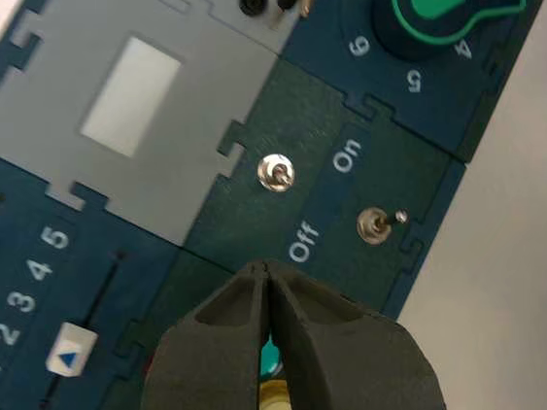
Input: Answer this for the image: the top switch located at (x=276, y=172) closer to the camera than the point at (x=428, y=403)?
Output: no
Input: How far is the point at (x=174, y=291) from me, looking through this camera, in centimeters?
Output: 18.4 centimeters
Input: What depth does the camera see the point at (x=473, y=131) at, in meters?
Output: 0.217 meters
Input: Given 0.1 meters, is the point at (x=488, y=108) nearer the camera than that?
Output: no
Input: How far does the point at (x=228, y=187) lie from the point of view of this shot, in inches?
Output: 7.5 inches
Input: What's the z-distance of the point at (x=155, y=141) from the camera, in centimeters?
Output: 18.3 centimeters
